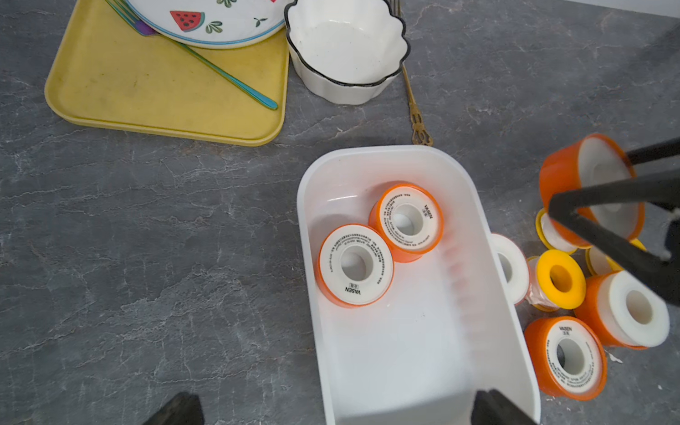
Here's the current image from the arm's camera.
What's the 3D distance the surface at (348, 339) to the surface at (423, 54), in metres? approx 0.357 m
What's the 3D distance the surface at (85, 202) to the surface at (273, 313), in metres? approx 0.194 m
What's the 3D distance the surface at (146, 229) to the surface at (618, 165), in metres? approx 0.380 m
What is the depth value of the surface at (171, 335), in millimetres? 250 mm or so.
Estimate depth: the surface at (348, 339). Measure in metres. Estimated at 0.273 m.
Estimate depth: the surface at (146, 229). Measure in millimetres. Somewhere near 276 mm.
